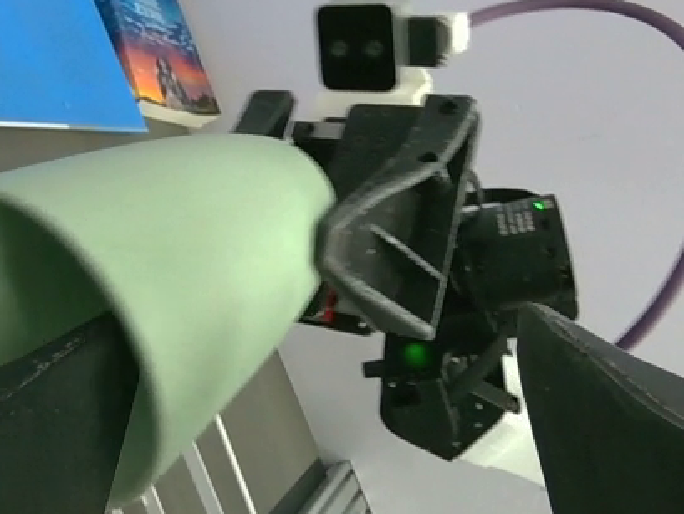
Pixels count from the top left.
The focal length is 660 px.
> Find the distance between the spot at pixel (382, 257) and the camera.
22.6 cm.
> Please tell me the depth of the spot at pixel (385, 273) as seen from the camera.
23.2 cm.
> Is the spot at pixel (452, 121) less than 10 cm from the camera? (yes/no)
No.
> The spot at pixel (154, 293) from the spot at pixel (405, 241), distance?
14.0 cm.
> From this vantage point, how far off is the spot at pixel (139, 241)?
12.8 cm.
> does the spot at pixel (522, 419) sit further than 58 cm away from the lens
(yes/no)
No.
